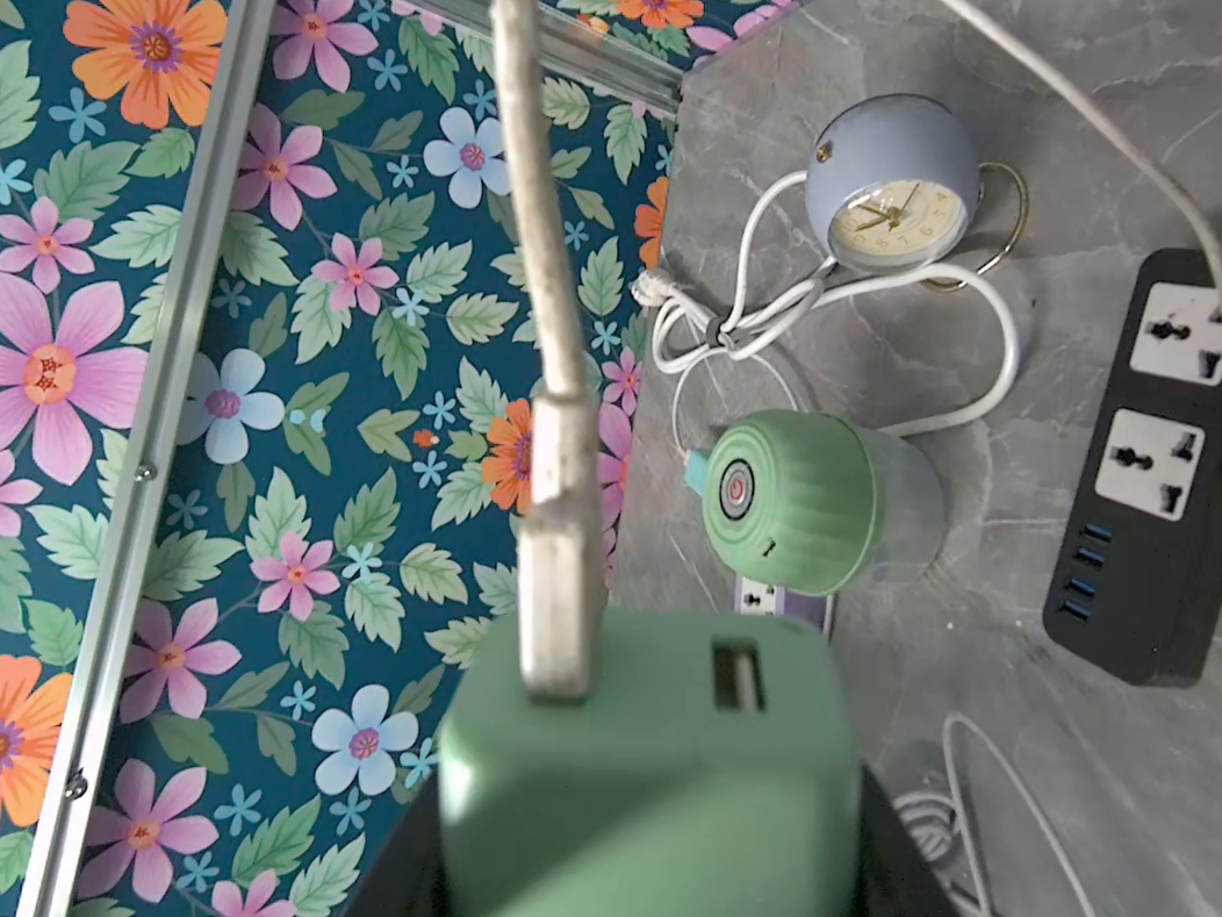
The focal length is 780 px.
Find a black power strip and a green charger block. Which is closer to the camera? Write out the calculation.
Black power strip: at (1183, 437), depth ≈ 29.7 cm
Green charger block: at (655, 810), depth ≈ 6.9 cm
Compare the depths: 6.9 < 29.7
Closer: green charger block
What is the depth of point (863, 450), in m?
0.39
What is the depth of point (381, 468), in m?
0.70
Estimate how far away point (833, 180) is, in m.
0.40
